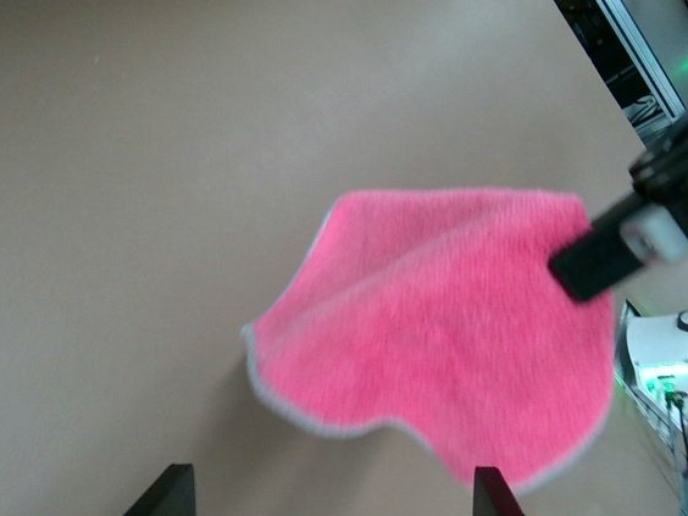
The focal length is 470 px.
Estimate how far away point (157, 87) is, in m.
0.463
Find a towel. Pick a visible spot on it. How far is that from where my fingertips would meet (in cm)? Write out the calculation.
Where the fingertips would meet: pixel (336, 476), depth ≈ 16.4 cm
Towel: pixel (423, 320), depth ≈ 25.8 cm
Forward = object depth - fingertip depth = 25.8 - 16.4 = 9.4 cm
Right of the fingertips ≈ 4.2 cm
Down from the fingertips ≈ -5.0 cm
Total distance = √(forward² + right² + down²) = √(9.4² + 4.2² + (-5.0)²) = 11.4 cm
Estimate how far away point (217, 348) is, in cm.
42.2
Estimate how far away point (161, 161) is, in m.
0.442
